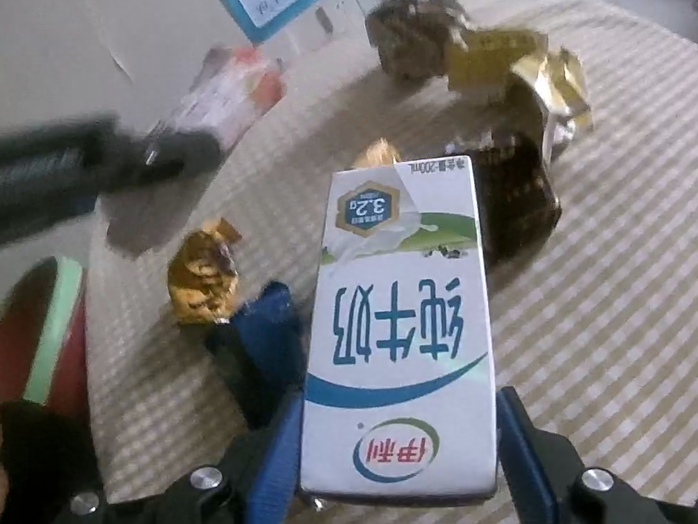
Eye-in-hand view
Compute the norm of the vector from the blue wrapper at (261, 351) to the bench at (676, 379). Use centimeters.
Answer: 18.5
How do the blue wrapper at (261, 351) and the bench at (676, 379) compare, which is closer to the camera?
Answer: bench
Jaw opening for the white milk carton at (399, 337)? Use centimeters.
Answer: 5.0
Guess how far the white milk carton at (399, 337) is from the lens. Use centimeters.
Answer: 11.3
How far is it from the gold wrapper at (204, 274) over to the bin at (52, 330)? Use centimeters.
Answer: 17.0
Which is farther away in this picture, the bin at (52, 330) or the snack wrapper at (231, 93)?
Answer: bin
